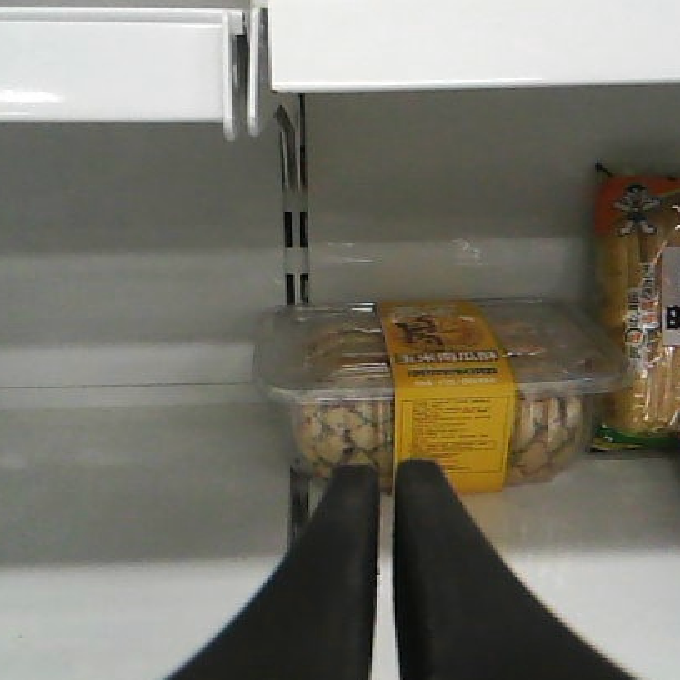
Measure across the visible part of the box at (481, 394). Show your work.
Real size ≈ 19.9 cm
Opposite edges: (278, 401), (604, 391)
Size in the image = √((604 − 278)² + (401 − 391)²) = 326 px
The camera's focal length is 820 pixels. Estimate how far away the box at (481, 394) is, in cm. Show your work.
Depth = focal length × real size ÷ size in the image = 820 × 19.9 ÷ 326 = 50.1 cm
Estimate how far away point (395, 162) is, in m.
0.596
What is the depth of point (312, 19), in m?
0.228
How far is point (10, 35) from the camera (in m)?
0.233
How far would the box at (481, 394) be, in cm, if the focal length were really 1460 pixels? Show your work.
Depth = focal length × real size ÷ size in the image = 1460 × 19.9 ÷ 326 = 89.1 cm
